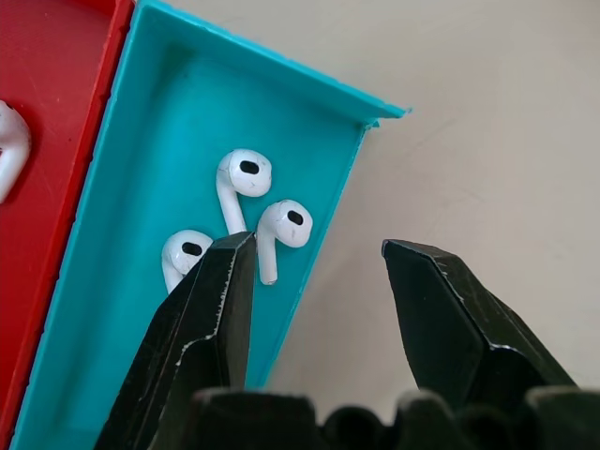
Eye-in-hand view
Prompt: Figure out whether the spot at (x=109, y=50) or the spot at (x=159, y=158) is nearer the camera. Reply in plain English.
Response: Comparing the spot at (x=159, y=158) with the spot at (x=109, y=50), the nearer to the camera is the spot at (x=109, y=50).

Prompt: How far from the camera would you say the spot at (x=81, y=235) is (cm)? Reply in plain English.
Response: From where the picture was taken, the spot at (x=81, y=235) is about 9.9 cm away.

Prompt: Work out how far the spot at (x=289, y=282) is from the camera's viewpoint. Measure in cm. Reply in plain English.
Response: The spot at (x=289, y=282) sits 13.9 cm from the camera.

Prompt: Depth estimate for the spot at (x=290, y=249), please. Measure in cm. Reply in plain English.
Response: Along the camera's viewing axis, the spot at (x=290, y=249) is 13.8 cm out.

Prompt: What's the distance from my viewpoint to the spot at (x=123, y=236) (cm)? Reply in plain English.
Response: Measured from the camera, the spot at (x=123, y=236) is 12.7 cm away.

Prompt: How far does the camera sit from the spot at (x=307, y=136) (cm)? Reply in plain English.
Response: Seen from the camera, the spot at (x=307, y=136) lies at a depth of 13.1 cm.

Prompt: how far the spot at (x=290, y=249) from the spot at (x=81, y=235)
Measure in cm. Reply in plain English.
Response: The distance separating the spot at (x=290, y=249) and the spot at (x=81, y=235) is roughly 6.8 cm.

